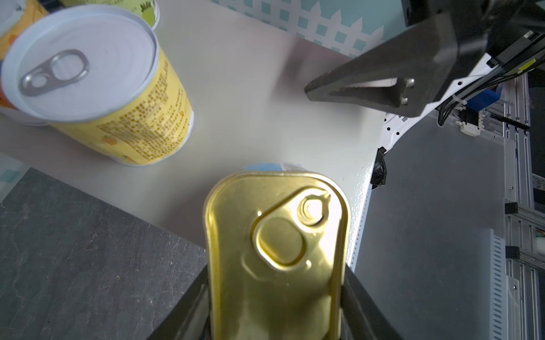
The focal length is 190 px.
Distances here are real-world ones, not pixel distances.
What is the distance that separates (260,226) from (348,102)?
11.5 cm

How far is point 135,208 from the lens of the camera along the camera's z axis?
0.456 feet

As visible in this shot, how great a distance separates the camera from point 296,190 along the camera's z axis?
0.233 feet

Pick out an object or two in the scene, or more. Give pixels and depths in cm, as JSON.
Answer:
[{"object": "flat gold tin", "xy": [277, 253], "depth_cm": 7.2}]

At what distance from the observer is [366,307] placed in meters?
0.07

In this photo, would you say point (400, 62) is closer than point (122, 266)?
Yes

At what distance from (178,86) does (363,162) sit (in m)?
0.16

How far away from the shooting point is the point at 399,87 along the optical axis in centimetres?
12.4

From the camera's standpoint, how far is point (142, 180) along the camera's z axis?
0.477ft

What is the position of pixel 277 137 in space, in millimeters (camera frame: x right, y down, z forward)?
(1, -21, 165)

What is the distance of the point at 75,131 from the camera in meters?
0.10

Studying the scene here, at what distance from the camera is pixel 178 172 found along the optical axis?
14.9 cm

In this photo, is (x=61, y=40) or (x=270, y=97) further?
(x=270, y=97)

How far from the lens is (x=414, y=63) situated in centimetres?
9.1

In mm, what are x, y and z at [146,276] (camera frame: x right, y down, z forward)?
(-291, 235, 425)

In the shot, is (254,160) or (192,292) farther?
(254,160)

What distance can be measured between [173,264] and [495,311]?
772 mm

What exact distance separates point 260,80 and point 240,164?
0.08 meters
